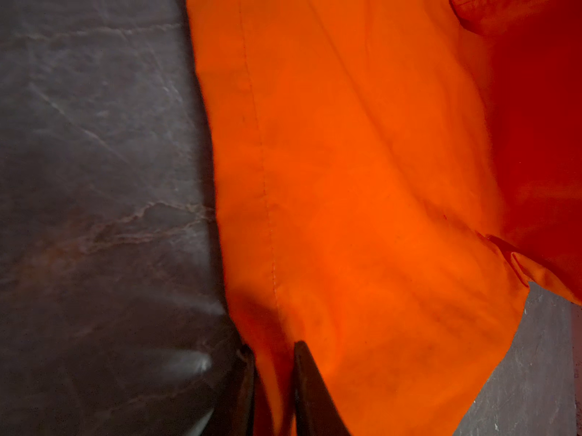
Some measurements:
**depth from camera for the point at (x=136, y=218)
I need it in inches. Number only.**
3.0

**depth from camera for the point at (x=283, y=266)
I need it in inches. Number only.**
3.8

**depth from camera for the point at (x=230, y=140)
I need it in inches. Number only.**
3.5

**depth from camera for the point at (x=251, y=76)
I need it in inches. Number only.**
3.6

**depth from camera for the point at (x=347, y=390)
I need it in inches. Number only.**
4.5

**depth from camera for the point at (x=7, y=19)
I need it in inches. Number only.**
2.3

